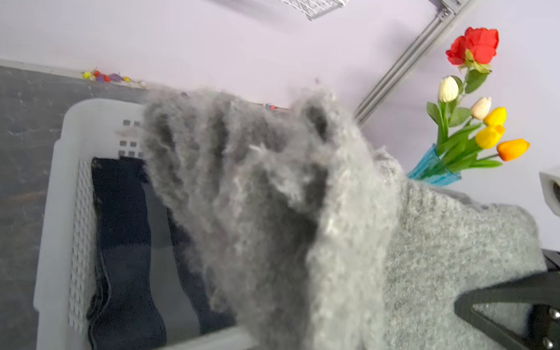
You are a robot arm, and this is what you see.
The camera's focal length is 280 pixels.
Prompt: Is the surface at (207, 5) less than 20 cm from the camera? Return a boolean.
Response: false

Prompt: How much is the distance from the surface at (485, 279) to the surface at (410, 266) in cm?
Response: 5.8

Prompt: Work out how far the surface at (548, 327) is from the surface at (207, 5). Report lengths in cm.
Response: 55.2

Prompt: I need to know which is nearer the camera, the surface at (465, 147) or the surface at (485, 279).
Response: surface at (485, 279)

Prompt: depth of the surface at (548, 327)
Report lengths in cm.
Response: 16.0

